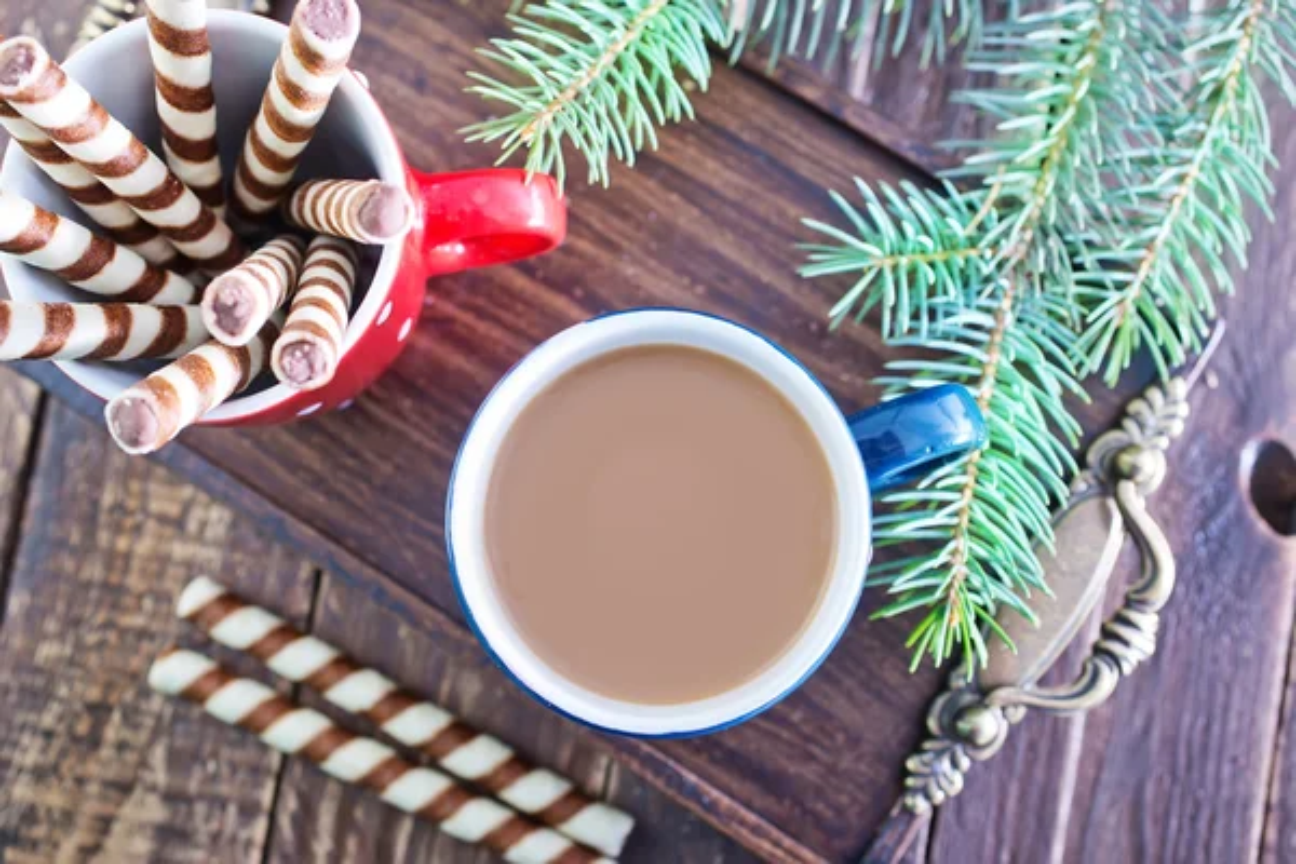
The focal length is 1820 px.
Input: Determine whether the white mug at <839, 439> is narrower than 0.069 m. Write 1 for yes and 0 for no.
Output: 0
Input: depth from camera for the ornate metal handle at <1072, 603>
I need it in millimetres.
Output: 418 mm
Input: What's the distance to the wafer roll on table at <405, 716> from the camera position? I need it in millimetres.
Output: 458 mm
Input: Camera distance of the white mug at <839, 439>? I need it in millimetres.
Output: 376 mm
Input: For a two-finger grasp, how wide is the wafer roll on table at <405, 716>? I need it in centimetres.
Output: 1.1 cm
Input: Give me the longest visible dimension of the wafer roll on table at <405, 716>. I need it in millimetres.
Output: 128 mm
